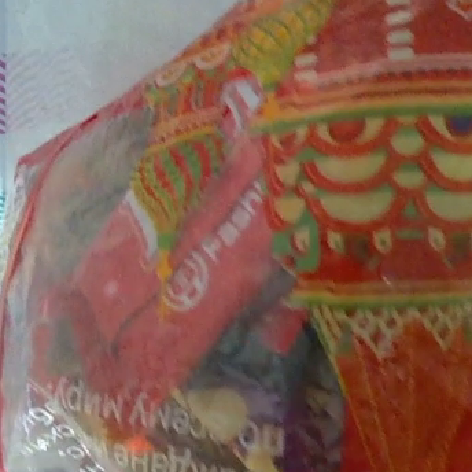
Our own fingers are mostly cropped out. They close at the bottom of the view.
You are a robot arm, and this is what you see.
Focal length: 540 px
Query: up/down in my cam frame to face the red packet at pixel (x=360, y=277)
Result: Up.
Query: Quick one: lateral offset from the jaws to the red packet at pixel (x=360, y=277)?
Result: 0.015 m right.
